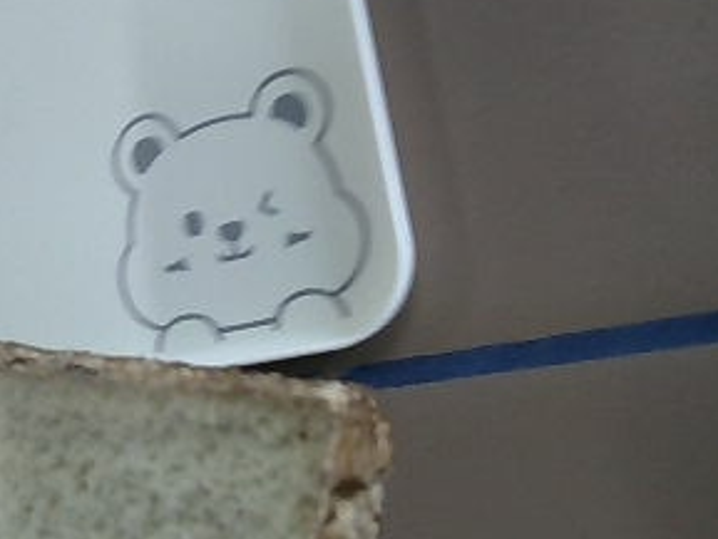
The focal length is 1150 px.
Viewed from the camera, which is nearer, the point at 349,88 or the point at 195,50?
the point at 349,88

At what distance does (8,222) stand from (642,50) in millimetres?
277

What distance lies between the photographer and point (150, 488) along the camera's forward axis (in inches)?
6.07

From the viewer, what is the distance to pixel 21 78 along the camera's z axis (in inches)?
19.76

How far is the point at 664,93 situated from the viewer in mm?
381

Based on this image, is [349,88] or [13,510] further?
[349,88]

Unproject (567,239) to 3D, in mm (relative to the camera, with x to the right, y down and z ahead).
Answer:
(68, -10, 391)

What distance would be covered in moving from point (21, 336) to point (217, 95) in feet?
0.461

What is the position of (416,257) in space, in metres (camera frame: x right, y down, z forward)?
(0.020, -0.004, 0.413)

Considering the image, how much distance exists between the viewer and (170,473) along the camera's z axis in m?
0.153

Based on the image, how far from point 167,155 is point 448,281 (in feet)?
0.436

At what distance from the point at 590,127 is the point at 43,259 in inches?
9.37

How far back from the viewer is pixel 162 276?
0.461 meters

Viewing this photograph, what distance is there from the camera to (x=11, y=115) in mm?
504

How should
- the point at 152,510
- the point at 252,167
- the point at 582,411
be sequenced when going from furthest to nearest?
the point at 252,167 > the point at 582,411 > the point at 152,510

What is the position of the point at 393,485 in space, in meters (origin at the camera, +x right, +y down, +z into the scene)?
(0.012, 0.076, 0.412)

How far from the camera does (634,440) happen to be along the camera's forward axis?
379 millimetres

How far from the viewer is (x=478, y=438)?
15.76 inches

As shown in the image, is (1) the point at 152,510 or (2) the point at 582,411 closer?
(1) the point at 152,510

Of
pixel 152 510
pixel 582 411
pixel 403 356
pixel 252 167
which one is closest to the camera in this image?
pixel 152 510

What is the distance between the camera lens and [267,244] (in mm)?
440

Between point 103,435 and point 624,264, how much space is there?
0.257 meters

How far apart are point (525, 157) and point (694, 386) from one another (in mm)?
91
